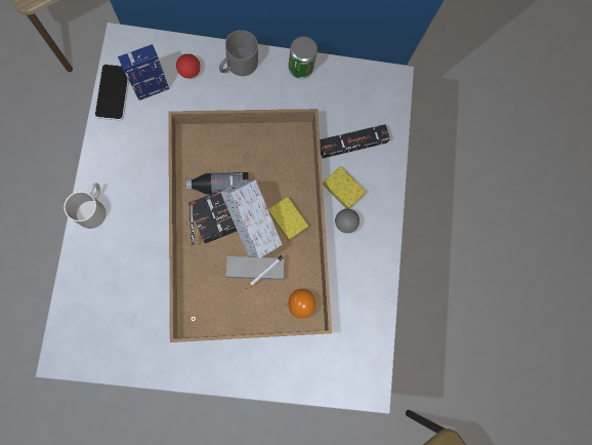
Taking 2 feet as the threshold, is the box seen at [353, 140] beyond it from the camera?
Yes.

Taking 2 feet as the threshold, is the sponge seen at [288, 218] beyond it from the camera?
Yes.

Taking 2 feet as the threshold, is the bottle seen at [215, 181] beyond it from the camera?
Yes.

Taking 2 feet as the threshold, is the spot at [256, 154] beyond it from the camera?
Yes.

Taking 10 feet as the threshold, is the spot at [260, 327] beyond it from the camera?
No.

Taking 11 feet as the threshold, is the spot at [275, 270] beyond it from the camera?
No.

